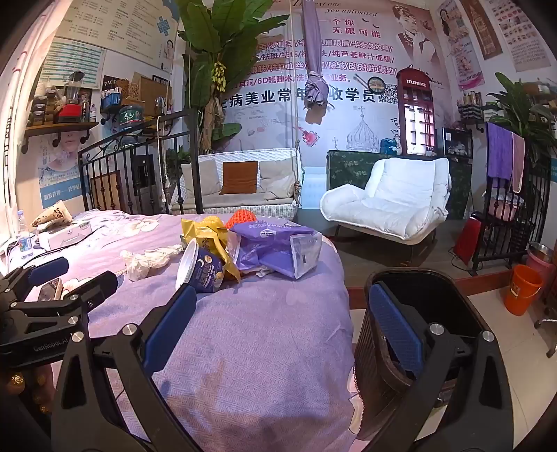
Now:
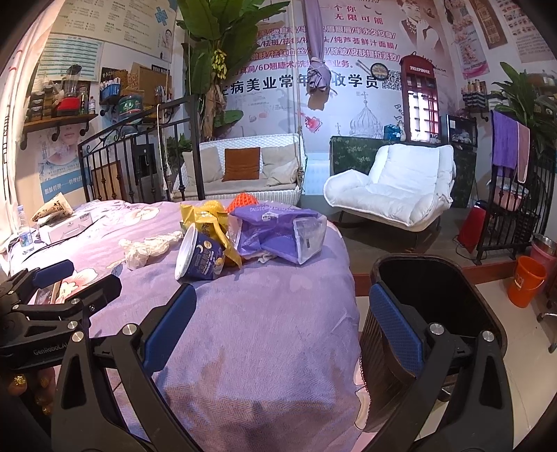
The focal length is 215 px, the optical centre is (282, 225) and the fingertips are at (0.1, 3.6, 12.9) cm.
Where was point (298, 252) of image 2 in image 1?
[295, 268]
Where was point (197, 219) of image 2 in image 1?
[197, 234]
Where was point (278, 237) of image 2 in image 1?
[276, 252]
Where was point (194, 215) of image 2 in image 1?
[194, 230]
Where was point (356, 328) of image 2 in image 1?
[350, 339]
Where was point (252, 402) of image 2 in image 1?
[251, 406]
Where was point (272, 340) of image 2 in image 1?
[270, 349]
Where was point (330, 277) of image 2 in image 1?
[325, 291]
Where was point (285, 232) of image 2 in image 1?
[282, 248]
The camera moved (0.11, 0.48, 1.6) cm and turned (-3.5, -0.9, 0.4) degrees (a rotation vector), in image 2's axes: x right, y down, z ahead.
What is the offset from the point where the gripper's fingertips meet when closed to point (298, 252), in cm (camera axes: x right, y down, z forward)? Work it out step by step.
Same point in image 1: (295, 268)
Lens distortion: small
Corrected for the turn = (295, 268) rotated by (3.5, 0.9, -0.4) degrees = (298, 254)
Shift in y = 254 - 252 = 2 px, too small to triangulate
Estimated depth: about 31.2 cm
Right of the camera: about 2.3 cm
Down from the camera: about 4.1 cm
Offset = (right, down, depth) - fingertips = (2.3, 4.1, 31.2) - (0.1, 3.6, 12.9) = (2.2, 0.5, 18.3) cm
Between the fingers? no
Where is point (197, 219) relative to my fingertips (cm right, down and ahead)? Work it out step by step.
Same point in image 1: (197, 234)
Lens distortion: small
Corrected for the turn = (197, 234) rotated by (3.5, 0.9, -0.4) degrees = (201, 221)
Shift in x = 201 - 197 = 4 px, too small to triangulate
Estimated depth: about 33.7 cm
Right of the camera: about -14.2 cm
Down from the camera: about -1.0 cm
Offset = (right, down, depth) - fingertips = (-14.2, -1.0, 33.7) - (0.1, 3.6, 12.9) = (-14.3, -4.6, 20.8) cm
Between the fingers? no
